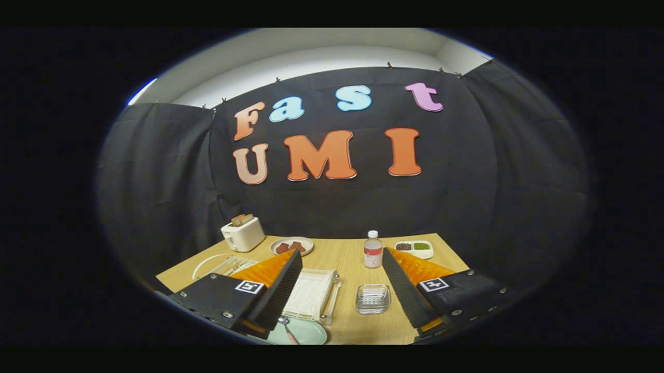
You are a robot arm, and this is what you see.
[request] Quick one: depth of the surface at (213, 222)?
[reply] 1002 millimetres.
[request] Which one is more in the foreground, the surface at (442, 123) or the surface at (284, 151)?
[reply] The surface at (442, 123).
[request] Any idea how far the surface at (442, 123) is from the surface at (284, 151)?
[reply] 860 millimetres.
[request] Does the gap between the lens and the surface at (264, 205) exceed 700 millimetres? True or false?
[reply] True.
